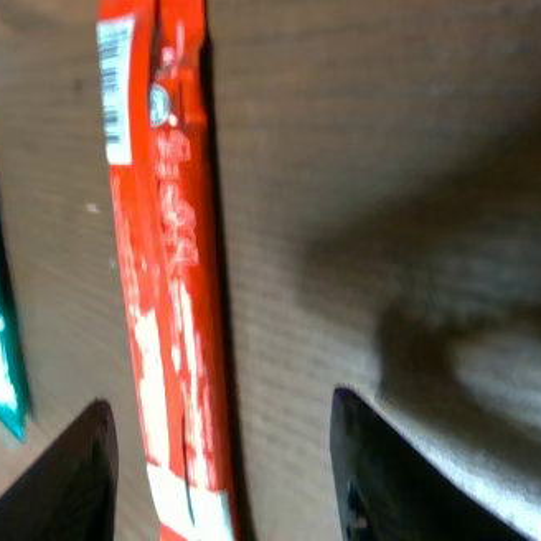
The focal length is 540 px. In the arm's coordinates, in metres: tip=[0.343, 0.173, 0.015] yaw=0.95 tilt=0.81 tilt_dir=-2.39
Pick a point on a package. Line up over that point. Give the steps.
Package: pixel (150, 14)
Going straight down, the gripper lands at: (307, 380)
Gap right in the picture ≈ -0.040 m
Gap up in the picture ≈ 0.076 m
Picture right, in the arm's axes = (cos(yaw), sin(yaw)) = (cos(0.95), sin(0.95)) = (0.582, 0.813)
Picture up, in the arm's axes = (-sin(yaw), cos(yaw)) = (-0.813, 0.582)
Move = gap right × picture right + gap up × picture up = -0.040 × (0.582, 0.813) + 0.076 × (-0.813, 0.582) = (-0.085, 0.012) m
New position = tip + move = (0.343, 0.173) + (-0.085, 0.012) = (0.258, 0.185) m
Distance to move = √((-0.085)² + 0.012²) = 0.086 m
Already lined up (within 0.02 m)? 0.086 ≥ 0.02, so no
